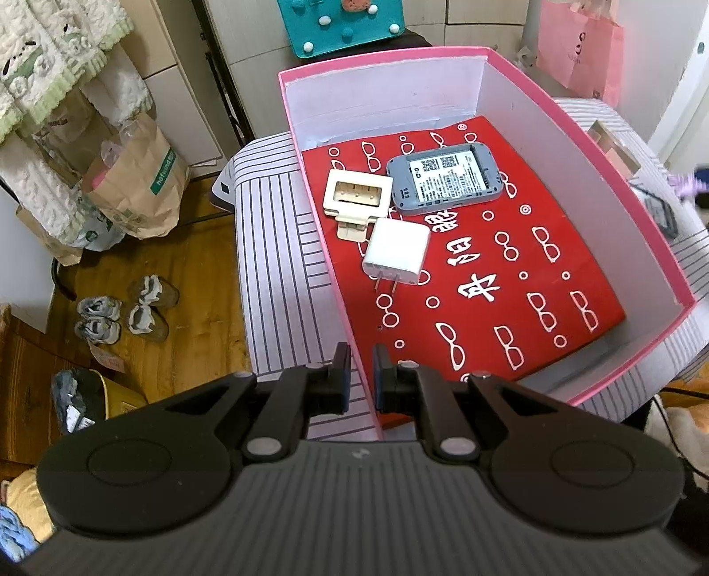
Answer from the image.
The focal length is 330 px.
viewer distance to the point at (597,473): 4 centimeters
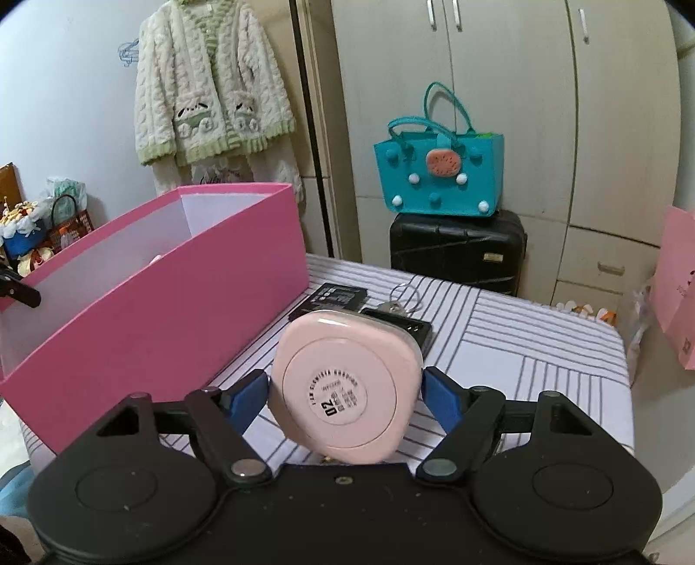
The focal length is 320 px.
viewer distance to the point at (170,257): 19 centimeters
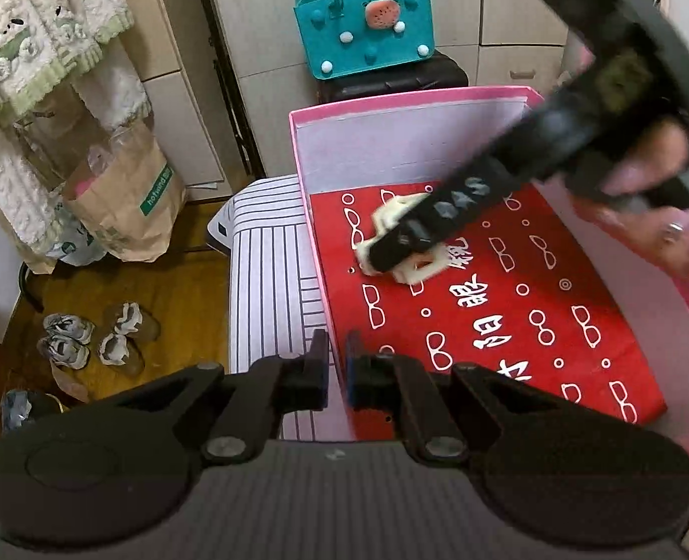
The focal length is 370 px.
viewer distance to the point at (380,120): 27 centimeters
